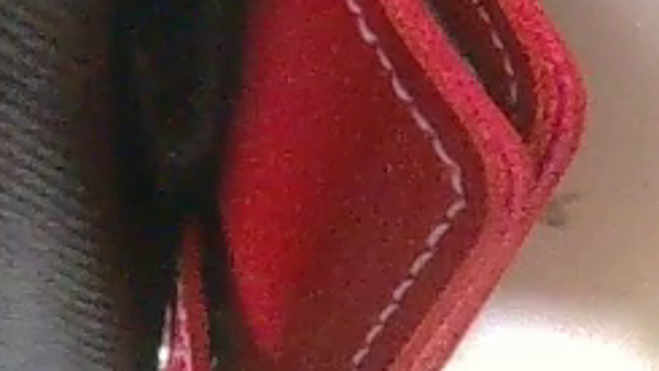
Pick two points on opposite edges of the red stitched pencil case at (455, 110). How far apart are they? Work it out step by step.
Real span: about 3.2 cm
Edge pixels: (224, 110), (582, 110)
Apparent span = 582 - 224 = 358 px
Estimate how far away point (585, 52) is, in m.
0.095
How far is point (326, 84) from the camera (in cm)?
8.6
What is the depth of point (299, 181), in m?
0.090
